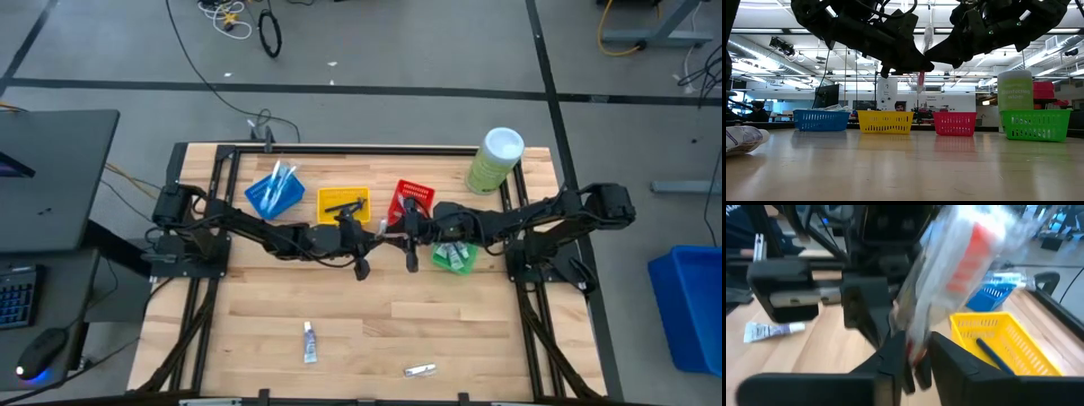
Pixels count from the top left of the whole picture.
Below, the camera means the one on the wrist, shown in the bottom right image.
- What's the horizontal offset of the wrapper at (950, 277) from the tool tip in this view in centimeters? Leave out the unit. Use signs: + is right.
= 1.1
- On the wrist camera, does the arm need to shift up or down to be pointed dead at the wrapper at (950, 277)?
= up
